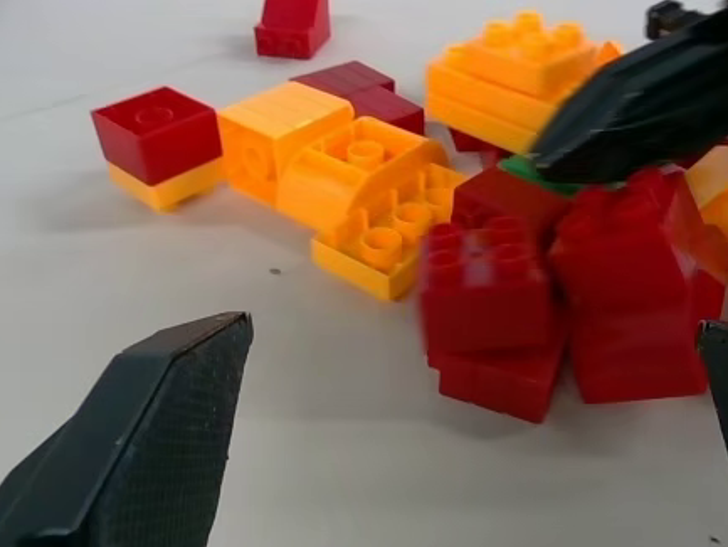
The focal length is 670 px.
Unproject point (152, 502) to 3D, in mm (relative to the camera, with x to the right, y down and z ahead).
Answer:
(-21, 23, 68)

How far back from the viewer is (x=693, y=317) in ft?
0.501

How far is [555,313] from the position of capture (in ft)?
0.549

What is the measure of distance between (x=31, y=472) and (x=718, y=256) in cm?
18.6

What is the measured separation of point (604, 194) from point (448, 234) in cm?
4.1

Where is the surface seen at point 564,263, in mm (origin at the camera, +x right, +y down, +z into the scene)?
(49, -2, 158)

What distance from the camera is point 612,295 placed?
0.156 meters

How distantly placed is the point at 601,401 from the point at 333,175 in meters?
0.112

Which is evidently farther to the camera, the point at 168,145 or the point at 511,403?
the point at 168,145

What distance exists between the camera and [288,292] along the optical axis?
22.4cm

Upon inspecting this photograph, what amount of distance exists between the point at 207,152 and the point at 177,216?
0.092 feet

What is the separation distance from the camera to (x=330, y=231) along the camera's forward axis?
0.707ft

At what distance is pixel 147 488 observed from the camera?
0.219 feet

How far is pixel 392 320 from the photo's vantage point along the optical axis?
209 mm

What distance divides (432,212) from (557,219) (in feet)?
0.159

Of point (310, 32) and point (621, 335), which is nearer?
point (621, 335)

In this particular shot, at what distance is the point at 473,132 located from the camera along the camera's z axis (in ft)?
0.817

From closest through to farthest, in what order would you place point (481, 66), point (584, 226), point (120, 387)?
point (120, 387) → point (584, 226) → point (481, 66)

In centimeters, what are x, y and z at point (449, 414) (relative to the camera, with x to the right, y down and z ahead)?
(2.3, 3.8, 17.6)

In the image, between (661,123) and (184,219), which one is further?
(184,219)

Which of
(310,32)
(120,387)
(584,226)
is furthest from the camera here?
(310,32)

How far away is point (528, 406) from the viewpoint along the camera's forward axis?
164 millimetres

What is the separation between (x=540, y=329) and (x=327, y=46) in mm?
282
